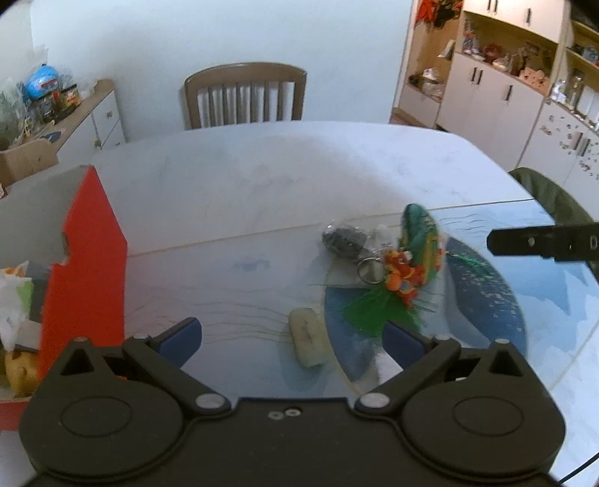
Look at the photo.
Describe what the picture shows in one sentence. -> A black gripper is held over a large pale table with a blue pattern, where a few small objects lie near an open box, with a wooden chair and white cabinets in the background.
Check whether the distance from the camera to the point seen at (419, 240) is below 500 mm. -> yes
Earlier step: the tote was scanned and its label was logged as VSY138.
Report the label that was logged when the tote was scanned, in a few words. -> The label was VSY138.
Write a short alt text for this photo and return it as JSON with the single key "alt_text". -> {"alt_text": "A robot gripper's view of a pale table with a red-sided box on the left and a cluster of small colorful items near the middle."}
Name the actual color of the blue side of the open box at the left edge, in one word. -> Red
